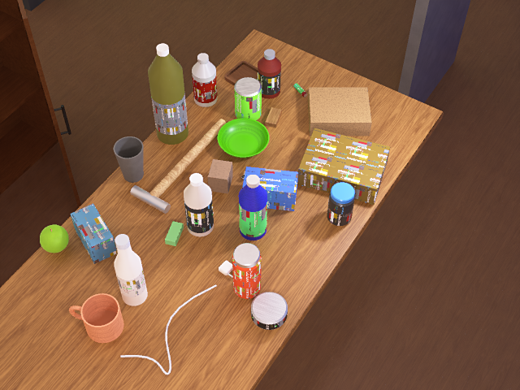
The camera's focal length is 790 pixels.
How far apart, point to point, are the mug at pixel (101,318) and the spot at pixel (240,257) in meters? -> 0.36 m
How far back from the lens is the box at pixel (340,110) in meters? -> 2.18 m
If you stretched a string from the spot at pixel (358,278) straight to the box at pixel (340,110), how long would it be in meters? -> 0.91 m
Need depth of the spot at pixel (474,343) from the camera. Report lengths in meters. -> 2.74 m
